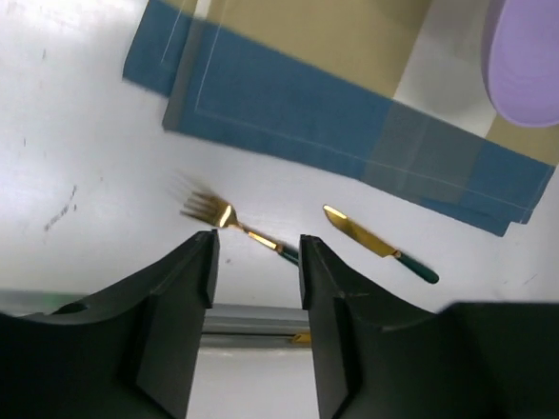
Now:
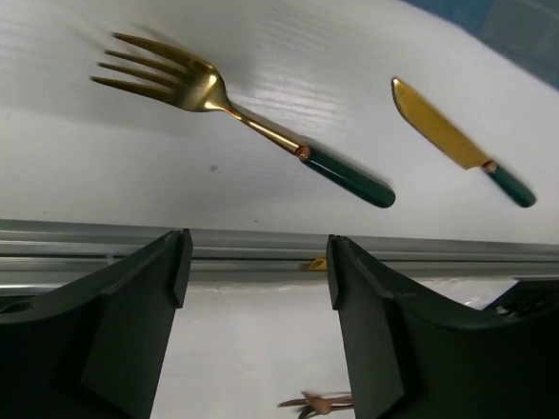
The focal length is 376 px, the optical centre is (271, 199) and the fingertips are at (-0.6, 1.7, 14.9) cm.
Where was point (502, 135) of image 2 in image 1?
[398, 234]
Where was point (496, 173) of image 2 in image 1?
[403, 259]
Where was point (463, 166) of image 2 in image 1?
[380, 255]
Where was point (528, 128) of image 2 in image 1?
[413, 229]
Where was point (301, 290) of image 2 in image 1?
[288, 355]
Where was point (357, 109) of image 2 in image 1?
[307, 223]
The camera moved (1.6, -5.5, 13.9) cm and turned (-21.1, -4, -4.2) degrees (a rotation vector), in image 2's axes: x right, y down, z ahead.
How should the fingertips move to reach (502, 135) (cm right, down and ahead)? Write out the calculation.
In image 1: (398, 234)
Lens distortion: small
With the camera's turn undone = (398, 234) rotated by (21.1, 4, 4.2) degrees = (435, 103)
Parallax in x = 435 - 502 = -67 px
Pixels from centre = 435 - 271 = 164 px
Depth = (focal length * move right - pixels from centre * move ahead) / parallax = (376 * 1.6 - 164 * 13.9) / (-67) = (601.6 - 2279.6) / (-67) = -1678 / (-67) = 25.0 cm
Right of the camera ≈ 15.5 cm
Down from the camera ≈ -4.3 cm
Offset = (right, down, depth) - fingertips = (15.5, -4.3, 25.0) - (-0.6, 1.7, 14.9) = (16.1, -6.0, 10.1) cm
Between the fingers? no
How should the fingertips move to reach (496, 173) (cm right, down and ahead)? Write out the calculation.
In image 1: (403, 259)
Lens distortion: small
With the camera's turn undone = (403, 259) rotated by (21.1, 4, 4.2) degrees = (434, 130)
Parallax in x = 434 - 496 = -62 px
Pixels from centre = 434 - 271 = 163 px
Depth = (focal length * move right - pixels from centre * move ahead) / parallax = (376 * 1.6 - 163 * 13.9) / (-62) = (601.6 - 2265.7) / (-62) = -1664.1 / (-62) = 26.8 cm
Right of the camera ≈ 16.2 cm
Down from the camera ≈ -1.9 cm
Offset = (right, down, depth) - fingertips = (16.2, -1.9, 26.8) - (-0.6, 1.7, 14.9) = (16.8, -3.6, 11.9) cm
Between the fingers? no
